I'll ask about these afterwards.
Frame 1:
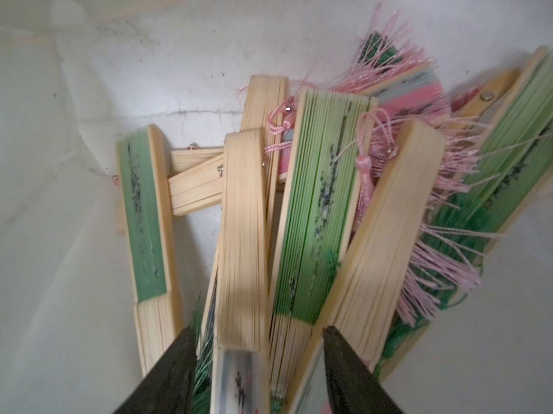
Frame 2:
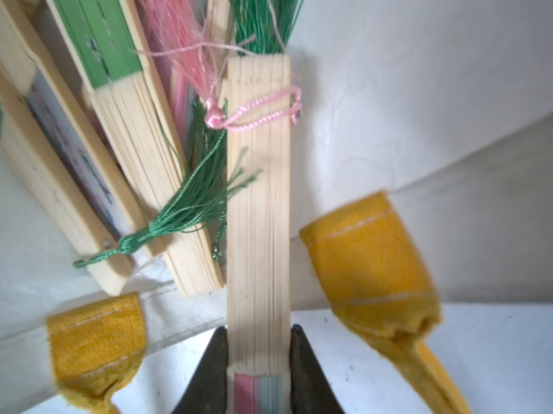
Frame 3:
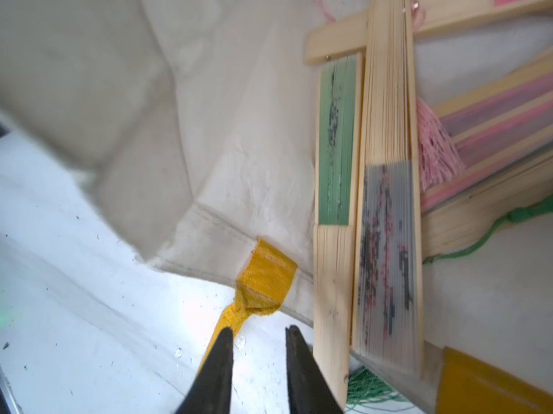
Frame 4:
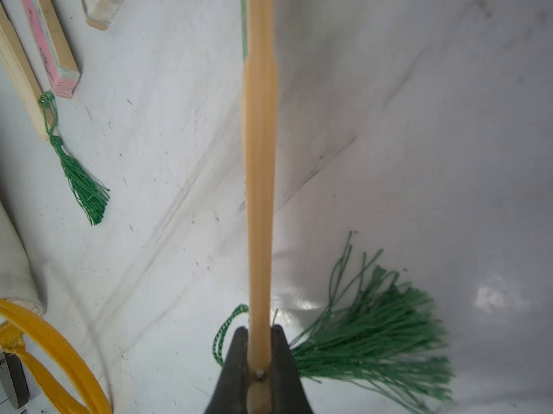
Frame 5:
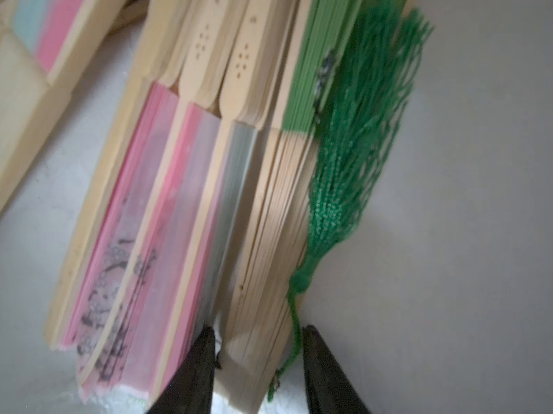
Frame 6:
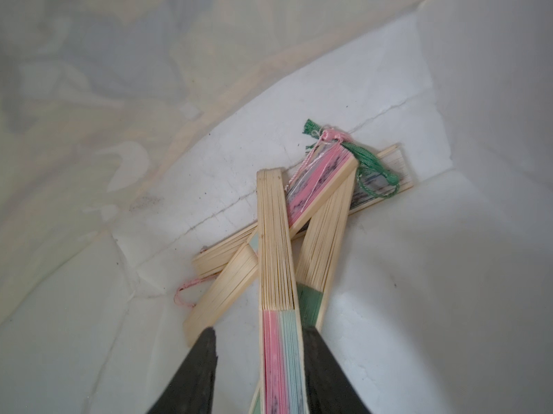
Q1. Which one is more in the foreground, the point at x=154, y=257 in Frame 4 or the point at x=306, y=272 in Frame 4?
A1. The point at x=306, y=272 in Frame 4

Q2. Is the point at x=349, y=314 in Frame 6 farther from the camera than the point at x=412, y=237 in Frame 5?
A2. Yes

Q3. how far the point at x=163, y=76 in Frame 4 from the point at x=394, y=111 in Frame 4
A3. Roughly 113mm

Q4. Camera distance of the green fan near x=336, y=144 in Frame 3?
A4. Roughly 137mm

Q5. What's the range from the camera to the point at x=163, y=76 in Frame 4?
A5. Roughly 119mm

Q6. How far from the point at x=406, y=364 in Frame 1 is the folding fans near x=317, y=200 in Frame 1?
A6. Roughly 115mm

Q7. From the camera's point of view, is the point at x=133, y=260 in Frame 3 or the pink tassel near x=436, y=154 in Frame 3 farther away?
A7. The point at x=133, y=260 in Frame 3

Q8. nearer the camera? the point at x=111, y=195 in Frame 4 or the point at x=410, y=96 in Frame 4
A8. The point at x=410, y=96 in Frame 4

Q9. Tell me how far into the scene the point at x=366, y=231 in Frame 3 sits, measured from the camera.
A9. Roughly 126mm

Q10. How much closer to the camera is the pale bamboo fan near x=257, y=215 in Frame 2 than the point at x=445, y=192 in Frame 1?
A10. 49mm

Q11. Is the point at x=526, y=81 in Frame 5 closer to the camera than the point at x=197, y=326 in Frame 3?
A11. Yes

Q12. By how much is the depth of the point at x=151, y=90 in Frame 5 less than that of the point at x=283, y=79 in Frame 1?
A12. 78mm

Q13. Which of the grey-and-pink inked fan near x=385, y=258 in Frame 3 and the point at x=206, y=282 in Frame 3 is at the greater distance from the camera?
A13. The point at x=206, y=282 in Frame 3

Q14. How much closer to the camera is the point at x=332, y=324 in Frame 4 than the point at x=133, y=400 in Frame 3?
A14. 73mm

